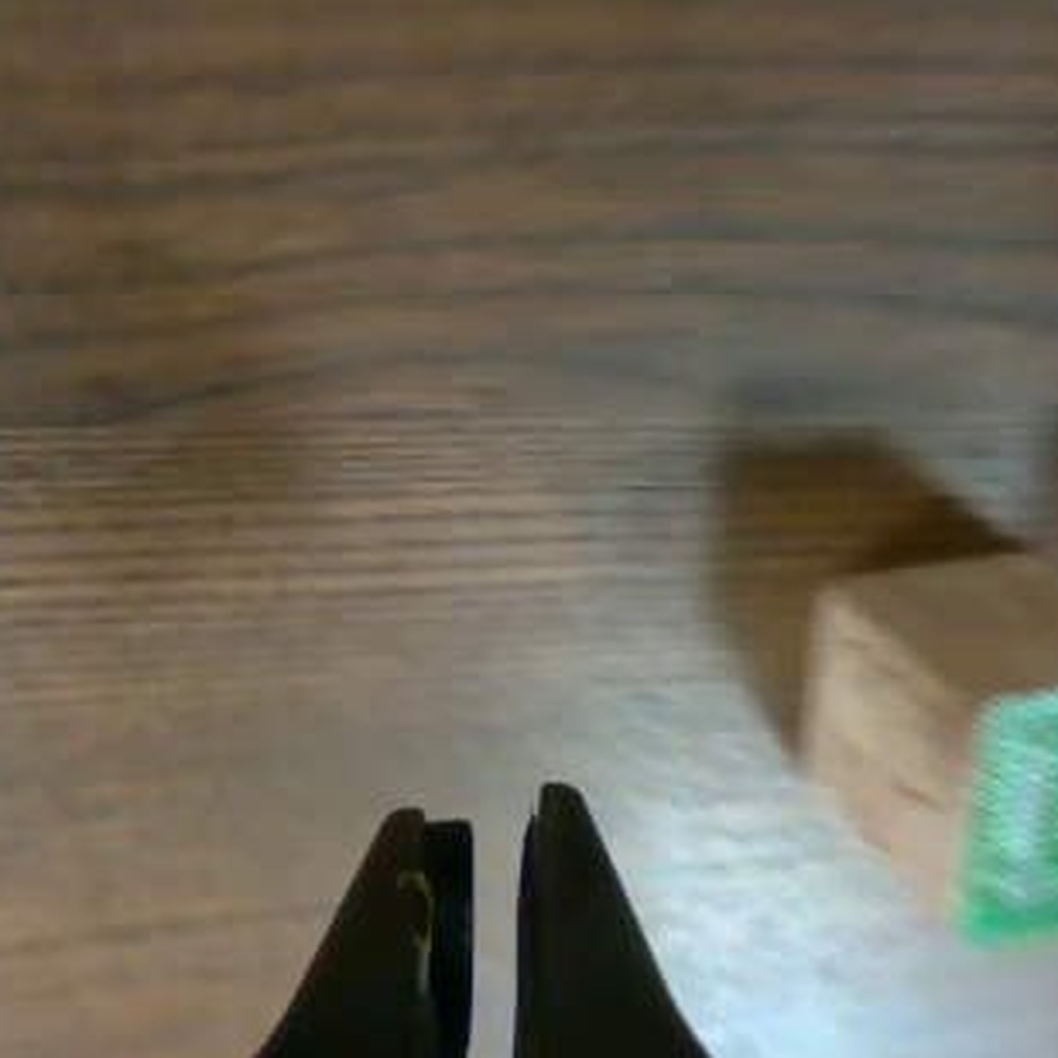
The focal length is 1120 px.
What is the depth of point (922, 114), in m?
0.118
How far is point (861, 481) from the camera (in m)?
0.131
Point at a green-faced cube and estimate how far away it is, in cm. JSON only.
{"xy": [1025, 717], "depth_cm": 10.8}
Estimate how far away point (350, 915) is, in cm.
7.4
